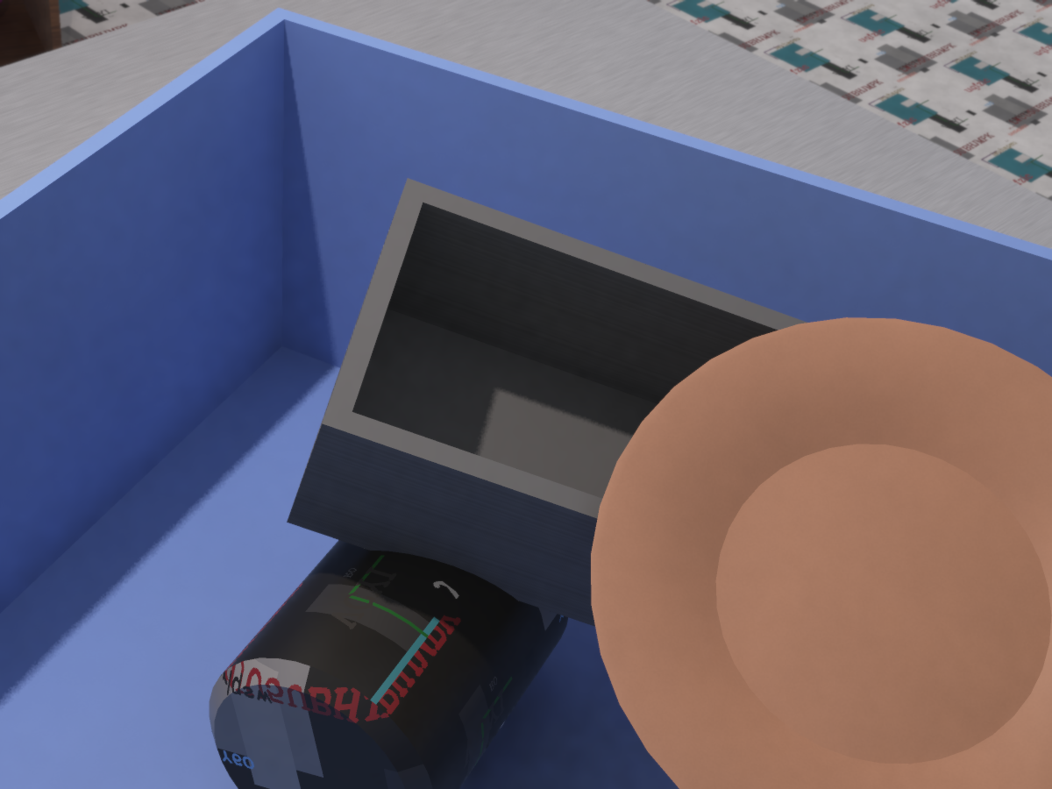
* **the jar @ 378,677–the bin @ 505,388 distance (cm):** 13.5
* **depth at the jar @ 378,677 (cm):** 58.0
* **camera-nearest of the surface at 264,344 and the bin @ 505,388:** bin @ 505,388
